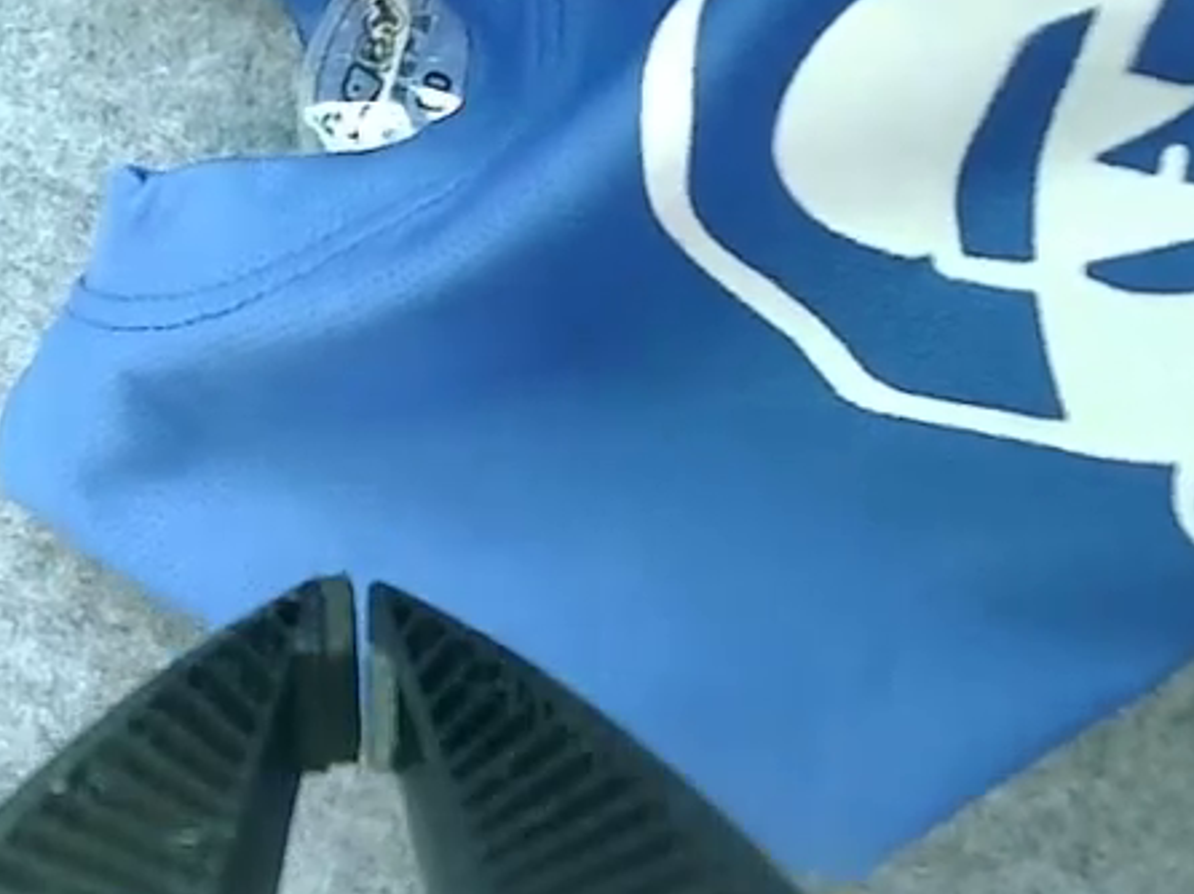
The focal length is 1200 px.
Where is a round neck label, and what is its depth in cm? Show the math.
Location: (389, 49)
Edge pixels: (306, 57), (467, 57)
Apparent span = 467 − 306 = 161 px
True span ≈ 2.4 cm
Depth = focal length × true span / apparent span = 1200 × 2.4 / 161 = 17.9 cm
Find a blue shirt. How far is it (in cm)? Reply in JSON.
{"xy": [799, 362], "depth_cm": 15.5}
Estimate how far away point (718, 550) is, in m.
0.170
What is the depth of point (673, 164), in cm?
13.3
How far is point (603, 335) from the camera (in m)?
0.154
